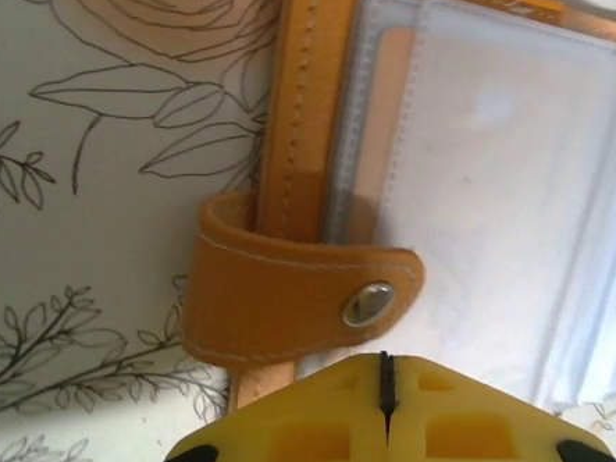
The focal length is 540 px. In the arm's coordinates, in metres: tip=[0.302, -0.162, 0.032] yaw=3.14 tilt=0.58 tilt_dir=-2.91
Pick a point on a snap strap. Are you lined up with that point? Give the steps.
Snap strap: pixel (308, 288)
Spot straight below the gripper: (333, 329)
Gap right in the picture ≈ -0.012 m
Gap up in the picture ≈ 0.021 m
Picture right, in the arm's axes = (cos(yaw), sin(yaw)) = (cos(3.14), sin(3.14)) = (-1.000, 0.002)
Picture up, in the arm's axes = (-sin(yaw), cos(yaw)) = (-0.002, -1.000)
Move = gap right × picture right + gap up × picture up = -0.012 × (-1.000, 0.002) + 0.021 × (-0.002, -1.000) = (0.012, -0.021) m
New position = tip + move = (0.302, -0.162) + (0.012, -0.021) = (0.314, -0.183) m
Distance to move = √(0.012² + (-0.021)²) = 0.024 m
Lined up (within 0.02 m)? 0.024 ≥ 0.02, so no
